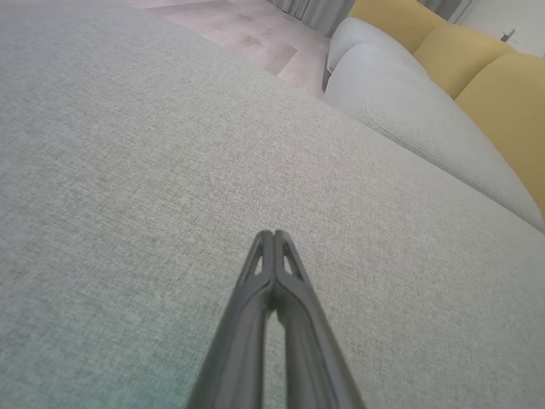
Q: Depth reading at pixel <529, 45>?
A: 1539 millimetres
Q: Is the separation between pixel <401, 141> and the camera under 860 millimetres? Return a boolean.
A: true
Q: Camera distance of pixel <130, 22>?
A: 301 millimetres
